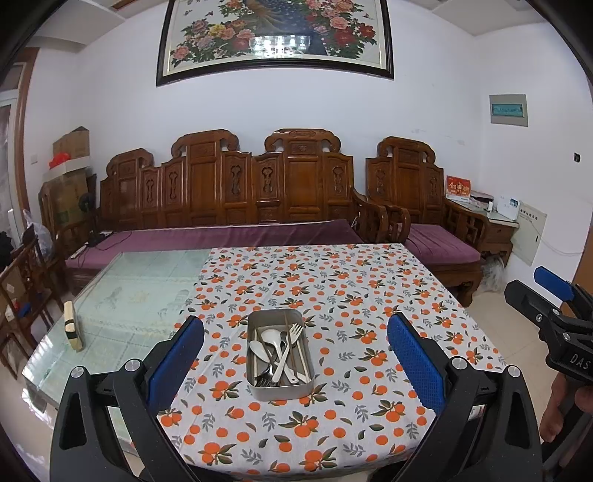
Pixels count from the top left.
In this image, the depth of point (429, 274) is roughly 75 centimeters.
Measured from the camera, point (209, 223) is 153 centimeters away.
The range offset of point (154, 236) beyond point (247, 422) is 104 centimeters.
